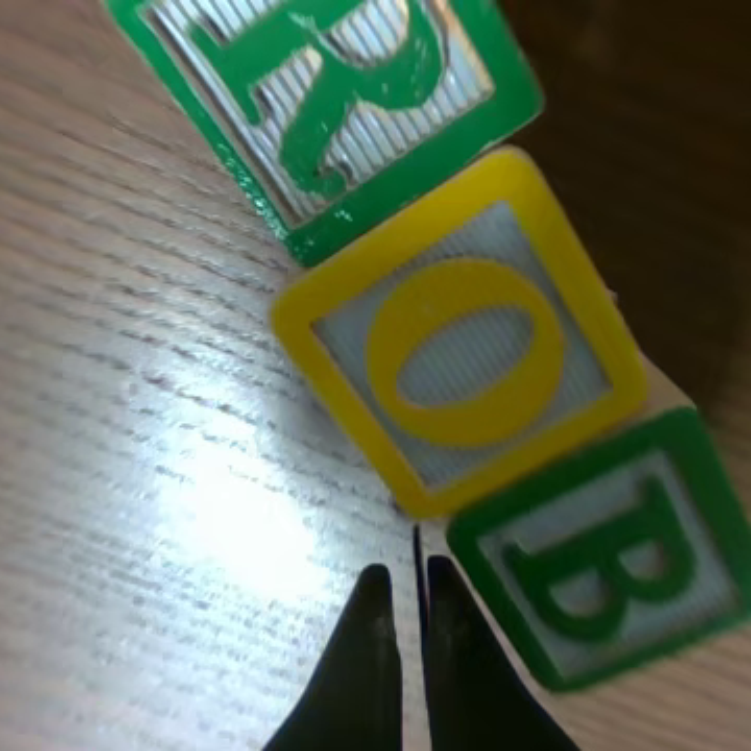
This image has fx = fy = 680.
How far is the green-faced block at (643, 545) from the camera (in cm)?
7.4
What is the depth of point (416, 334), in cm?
6.7
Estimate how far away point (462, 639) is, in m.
0.071
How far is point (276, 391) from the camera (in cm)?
10.2
